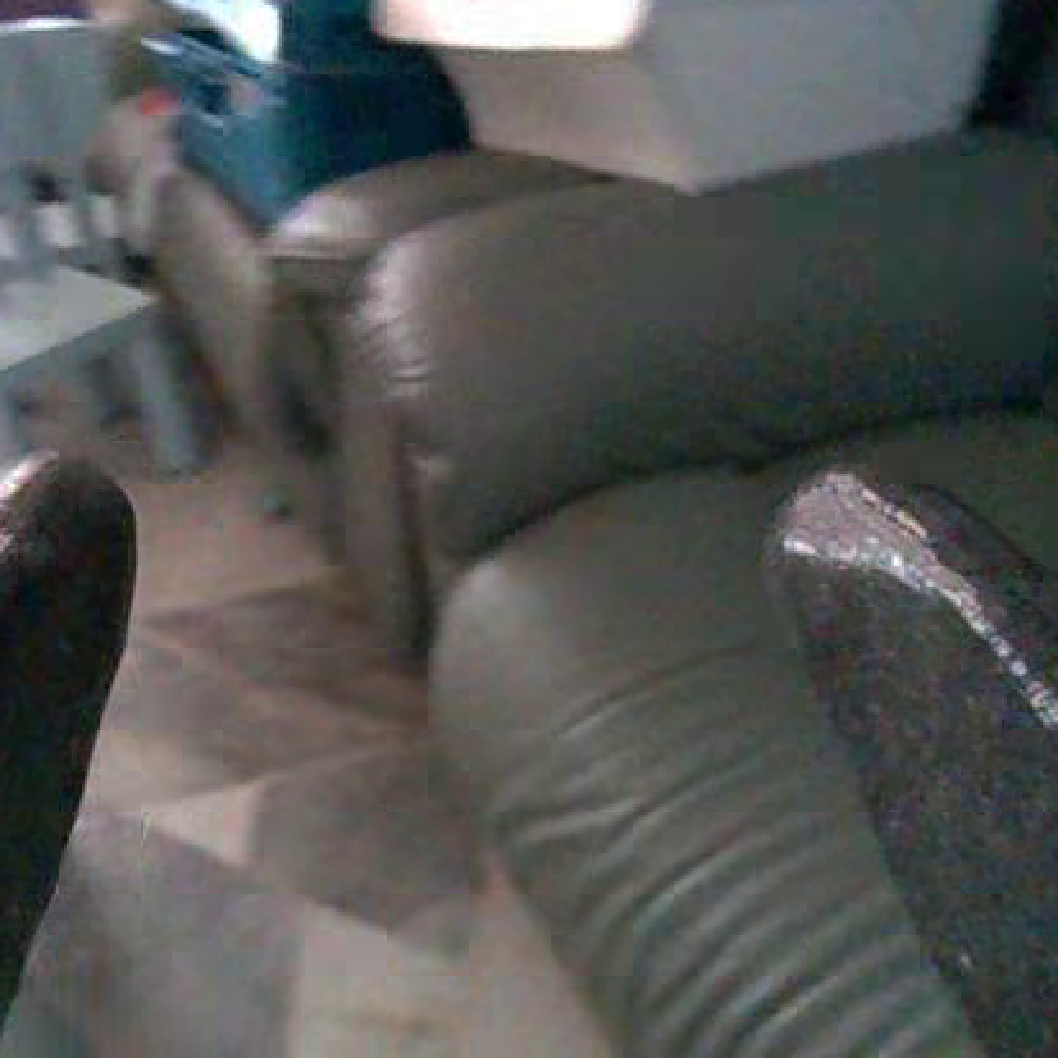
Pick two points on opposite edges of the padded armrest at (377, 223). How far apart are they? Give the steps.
Physical size ~ 24.0 cm
Opposite edges: (275, 272), (518, 157)
Size in pixels = sqrt((518 - 275)**2 + (272 - 157)**2) = 269 px
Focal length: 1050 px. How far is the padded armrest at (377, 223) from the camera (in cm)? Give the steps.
Depth = focal length * physical size / size in pixels = 1050 * 24.0 / 269 = 93.7 cm
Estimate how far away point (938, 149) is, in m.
0.865
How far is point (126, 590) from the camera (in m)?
0.102
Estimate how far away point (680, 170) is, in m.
0.793
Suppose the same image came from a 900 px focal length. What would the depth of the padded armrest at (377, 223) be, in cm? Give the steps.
Depth = focal length * physical size / size in pixels = 900 * 24.0 / 269 = 80.3 cm
